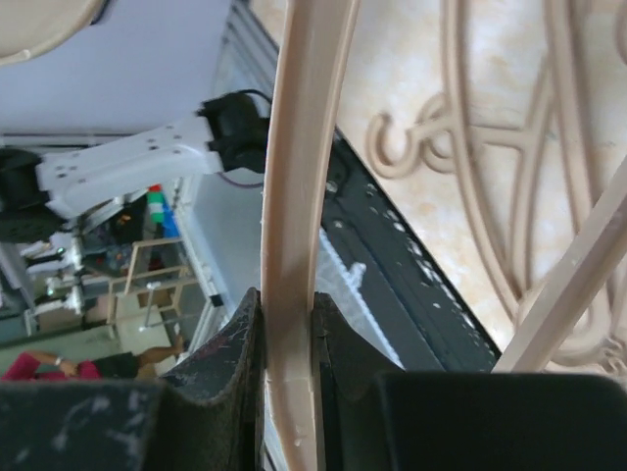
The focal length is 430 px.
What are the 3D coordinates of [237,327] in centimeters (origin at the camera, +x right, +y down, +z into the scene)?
(-1.9, 2.3, 10.5)

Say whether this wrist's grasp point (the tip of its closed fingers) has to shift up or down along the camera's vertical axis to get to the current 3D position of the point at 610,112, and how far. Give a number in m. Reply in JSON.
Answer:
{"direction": "up", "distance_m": 0.109}

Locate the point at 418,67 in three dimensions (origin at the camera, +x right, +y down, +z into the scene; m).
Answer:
(0.106, -0.170, 0.430)

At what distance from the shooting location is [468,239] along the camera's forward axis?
1.347ft

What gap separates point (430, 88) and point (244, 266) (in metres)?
0.501

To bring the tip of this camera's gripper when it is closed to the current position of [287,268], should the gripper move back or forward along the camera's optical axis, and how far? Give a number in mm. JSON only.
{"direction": "back", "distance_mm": 32}

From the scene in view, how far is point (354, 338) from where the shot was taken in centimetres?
9.8

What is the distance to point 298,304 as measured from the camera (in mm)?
120

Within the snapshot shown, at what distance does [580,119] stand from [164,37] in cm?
64.2

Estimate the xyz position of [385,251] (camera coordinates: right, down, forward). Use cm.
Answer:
(8.5, 1.9, 50.2)

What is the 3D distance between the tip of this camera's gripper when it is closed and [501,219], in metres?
0.292

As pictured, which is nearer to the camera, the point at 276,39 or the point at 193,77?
the point at 276,39

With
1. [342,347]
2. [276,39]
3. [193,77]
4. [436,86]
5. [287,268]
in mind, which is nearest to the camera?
[342,347]

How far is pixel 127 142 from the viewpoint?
0.487 m

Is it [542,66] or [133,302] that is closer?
[542,66]

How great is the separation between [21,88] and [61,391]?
30.91 inches

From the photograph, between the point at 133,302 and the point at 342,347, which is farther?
the point at 133,302

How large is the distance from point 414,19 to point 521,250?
25.0 cm

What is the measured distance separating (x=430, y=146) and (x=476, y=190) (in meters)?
0.070

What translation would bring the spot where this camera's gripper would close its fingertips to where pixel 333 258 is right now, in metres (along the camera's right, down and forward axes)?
(0.033, 0.010, 0.432)

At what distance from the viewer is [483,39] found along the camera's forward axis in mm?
371

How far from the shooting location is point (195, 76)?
785 mm

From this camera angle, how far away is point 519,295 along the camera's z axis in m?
0.375

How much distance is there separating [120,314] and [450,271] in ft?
13.221

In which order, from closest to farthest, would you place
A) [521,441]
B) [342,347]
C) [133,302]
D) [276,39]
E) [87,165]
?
[521,441], [342,347], [87,165], [276,39], [133,302]

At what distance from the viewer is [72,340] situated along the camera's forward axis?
14.956ft

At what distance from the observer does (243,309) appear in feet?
0.390
